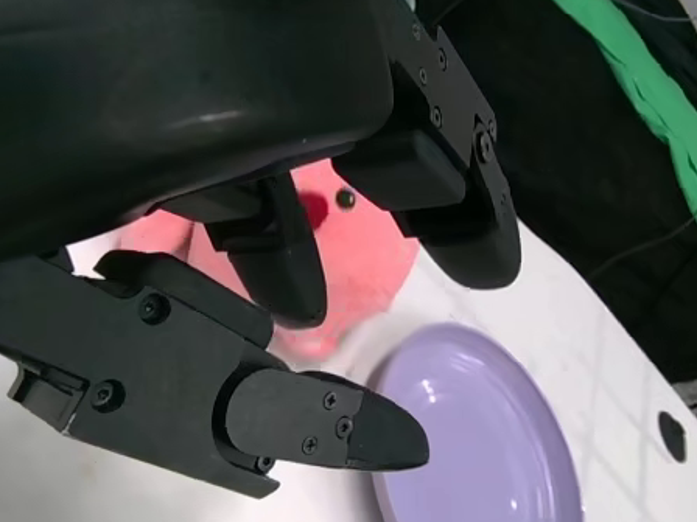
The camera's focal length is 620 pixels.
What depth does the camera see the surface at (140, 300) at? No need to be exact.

roughly 9cm

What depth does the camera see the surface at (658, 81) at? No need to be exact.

roughly 90cm

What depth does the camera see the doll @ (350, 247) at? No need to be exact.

roughly 30cm

